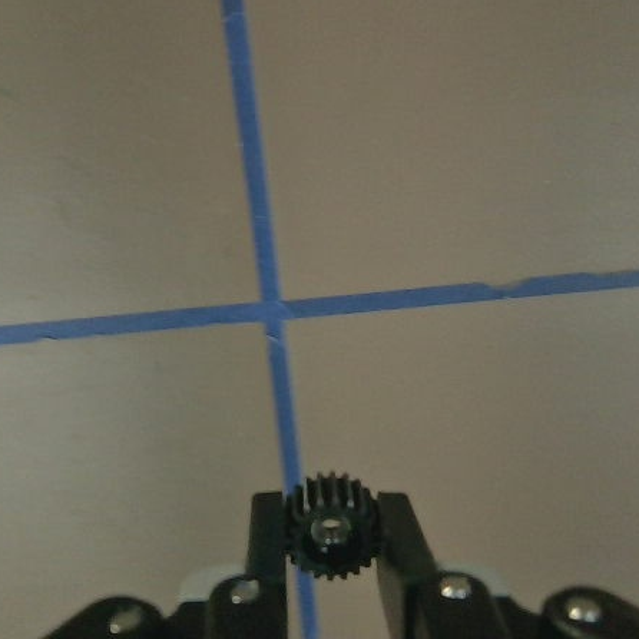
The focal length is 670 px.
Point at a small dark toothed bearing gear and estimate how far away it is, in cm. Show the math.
Position in the image: (333, 525)
Edges: (329, 475), (336, 575)
Apparent size = sqrt((336 - 329)**2 + (575 - 475)**2) = 100 px
Real size ~ 2.2 cm
Distance = focal length * real size / apparent size = 670 * 2.2 / 100 = 14.7 cm
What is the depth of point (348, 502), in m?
0.143
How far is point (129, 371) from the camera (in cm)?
34.3
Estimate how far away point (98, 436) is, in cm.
35.3
